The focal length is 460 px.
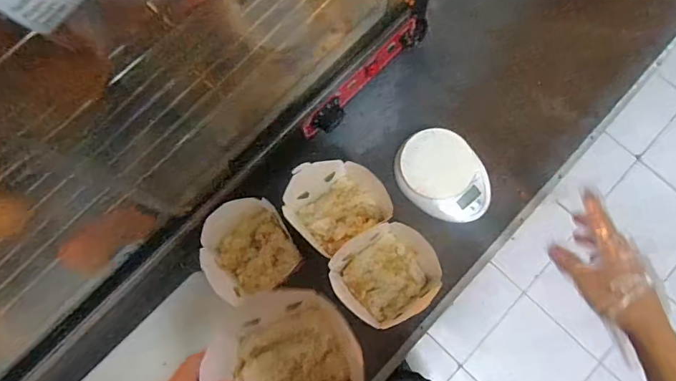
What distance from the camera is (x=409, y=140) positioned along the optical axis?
691 millimetres

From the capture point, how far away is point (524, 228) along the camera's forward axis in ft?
4.399

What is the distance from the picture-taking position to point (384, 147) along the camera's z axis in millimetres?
753

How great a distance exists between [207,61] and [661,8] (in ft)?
2.481

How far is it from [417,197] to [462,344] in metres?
0.885

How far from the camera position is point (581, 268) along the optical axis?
1.631 feet

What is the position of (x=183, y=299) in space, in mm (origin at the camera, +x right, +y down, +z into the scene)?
(-215, 153, 663)

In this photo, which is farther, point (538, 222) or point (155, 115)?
point (538, 222)

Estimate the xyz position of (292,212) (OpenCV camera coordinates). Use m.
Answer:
(-0.062, 0.030, 0.643)

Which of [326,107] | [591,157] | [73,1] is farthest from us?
[591,157]

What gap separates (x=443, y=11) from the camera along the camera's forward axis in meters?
0.787

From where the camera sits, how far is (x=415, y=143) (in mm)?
688

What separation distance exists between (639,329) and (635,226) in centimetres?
143.5

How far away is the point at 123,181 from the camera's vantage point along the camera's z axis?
0.581 metres

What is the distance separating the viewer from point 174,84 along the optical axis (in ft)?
1.909

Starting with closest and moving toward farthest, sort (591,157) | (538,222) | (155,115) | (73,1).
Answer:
(73,1) < (155,115) < (538,222) < (591,157)

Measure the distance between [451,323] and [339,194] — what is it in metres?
0.896

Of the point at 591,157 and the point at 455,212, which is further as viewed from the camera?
the point at 591,157

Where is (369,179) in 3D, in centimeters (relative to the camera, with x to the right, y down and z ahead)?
(4.7, -1.7, 67.1)

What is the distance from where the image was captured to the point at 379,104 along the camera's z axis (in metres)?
0.735

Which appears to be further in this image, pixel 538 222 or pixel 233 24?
pixel 538 222

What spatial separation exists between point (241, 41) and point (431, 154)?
12.11 inches

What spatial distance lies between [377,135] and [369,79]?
0.330ft
